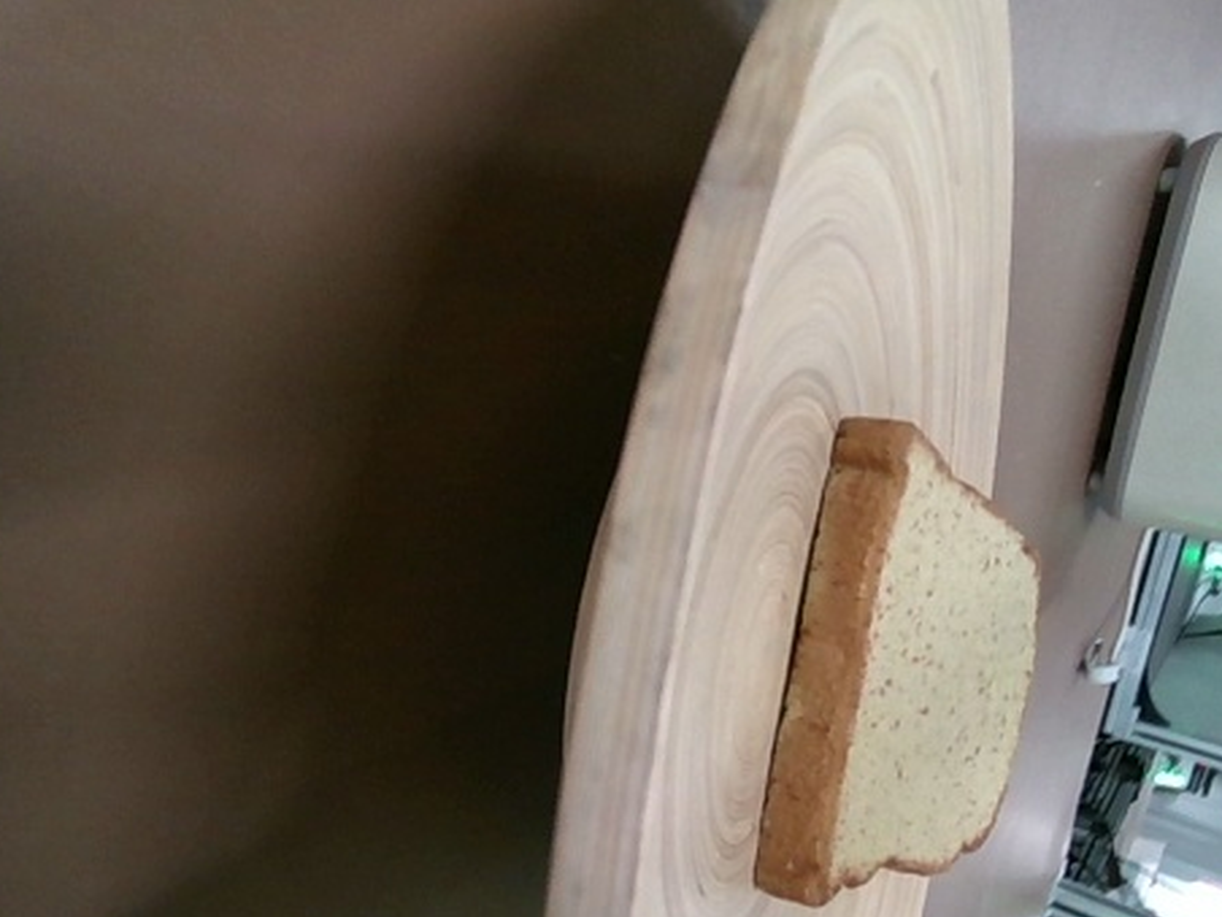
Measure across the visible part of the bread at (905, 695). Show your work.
Real size: about 8.8 cm
Opposite edges: (871, 875), (948, 471)
Size in pixels = sqrt((948 - 871)^2 + (875 - 471)^2) = 411 px
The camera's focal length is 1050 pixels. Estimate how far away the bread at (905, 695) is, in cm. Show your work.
Depth = focal length * real size / size in pixels = 1050 * 8.8 / 411 = 22.5 cm
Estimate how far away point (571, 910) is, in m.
0.100
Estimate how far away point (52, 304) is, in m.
0.109
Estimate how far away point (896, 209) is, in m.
0.200
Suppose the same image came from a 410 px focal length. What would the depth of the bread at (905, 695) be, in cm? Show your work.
Depth = focal length * real size / size in pixels = 410 * 8.8 / 411 = 8.8 cm
